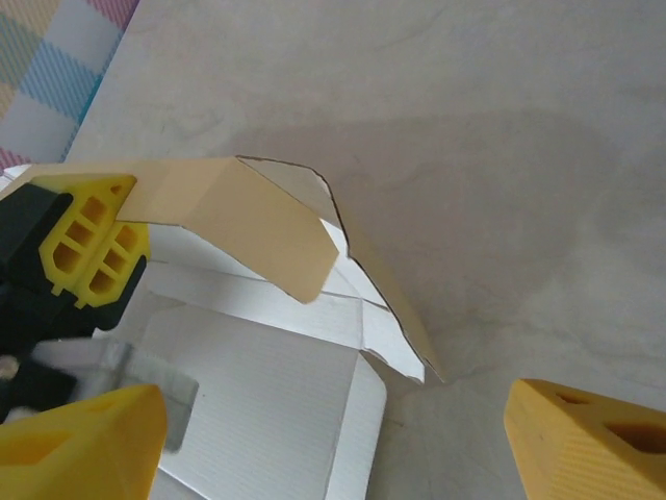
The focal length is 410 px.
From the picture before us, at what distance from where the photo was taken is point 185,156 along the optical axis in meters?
0.459

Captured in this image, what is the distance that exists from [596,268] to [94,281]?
0.836 ft

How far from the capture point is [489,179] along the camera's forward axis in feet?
0.889

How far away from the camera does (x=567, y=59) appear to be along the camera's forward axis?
0.873ft

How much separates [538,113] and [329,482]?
280 mm

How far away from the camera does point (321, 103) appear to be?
0.371 meters

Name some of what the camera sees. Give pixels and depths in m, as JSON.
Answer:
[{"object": "white panel", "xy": [271, 386], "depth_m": 0.315}]

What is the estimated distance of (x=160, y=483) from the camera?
343 mm

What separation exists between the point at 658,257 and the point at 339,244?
0.172 metres

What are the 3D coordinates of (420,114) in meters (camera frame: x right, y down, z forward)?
(0.071, -0.105, 0.313)

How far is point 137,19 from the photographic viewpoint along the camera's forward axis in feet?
2.058

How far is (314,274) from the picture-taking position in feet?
0.556

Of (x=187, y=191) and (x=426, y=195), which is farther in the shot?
(x=426, y=195)

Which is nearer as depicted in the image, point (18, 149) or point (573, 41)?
point (573, 41)

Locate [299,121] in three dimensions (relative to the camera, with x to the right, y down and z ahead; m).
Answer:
(-0.027, -0.121, 0.380)

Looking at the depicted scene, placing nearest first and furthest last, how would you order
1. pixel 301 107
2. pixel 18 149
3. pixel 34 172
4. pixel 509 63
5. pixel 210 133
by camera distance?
pixel 34 172, pixel 509 63, pixel 301 107, pixel 210 133, pixel 18 149

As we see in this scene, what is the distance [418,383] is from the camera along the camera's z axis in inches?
10.19

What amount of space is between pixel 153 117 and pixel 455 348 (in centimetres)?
46.5
